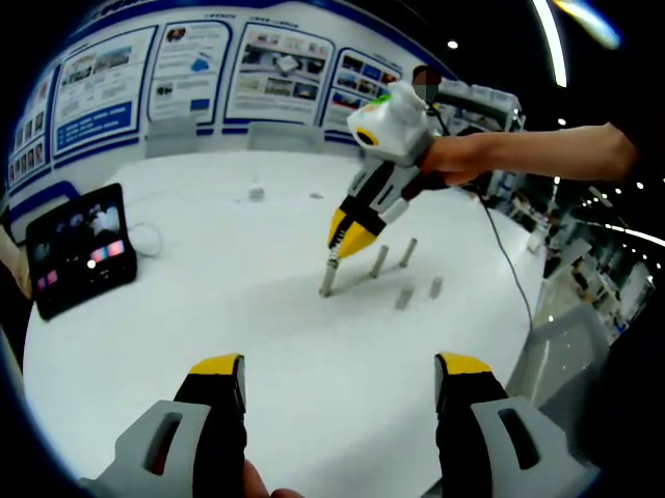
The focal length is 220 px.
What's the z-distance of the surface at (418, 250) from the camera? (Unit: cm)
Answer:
46.6 centimetres
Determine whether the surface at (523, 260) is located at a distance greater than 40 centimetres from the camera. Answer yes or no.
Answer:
yes
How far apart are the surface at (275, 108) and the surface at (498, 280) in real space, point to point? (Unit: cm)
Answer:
217.2 centimetres
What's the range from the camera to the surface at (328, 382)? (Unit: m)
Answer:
0.196 metres
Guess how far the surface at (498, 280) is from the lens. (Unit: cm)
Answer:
45.4 centimetres
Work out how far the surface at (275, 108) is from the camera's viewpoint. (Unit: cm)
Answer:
171.6 centimetres
